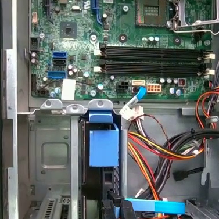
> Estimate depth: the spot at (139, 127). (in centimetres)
About 30.7 cm from the camera.
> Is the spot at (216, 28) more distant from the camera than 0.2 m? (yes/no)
Yes
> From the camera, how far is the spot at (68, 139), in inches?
Somewhere near 12.5 in.
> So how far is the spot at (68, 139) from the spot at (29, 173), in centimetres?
Straight line: 7.0 cm.
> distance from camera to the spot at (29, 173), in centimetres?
The spot at (29, 173) sits about 30.2 cm away.
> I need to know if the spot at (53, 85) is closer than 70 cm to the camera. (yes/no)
Yes
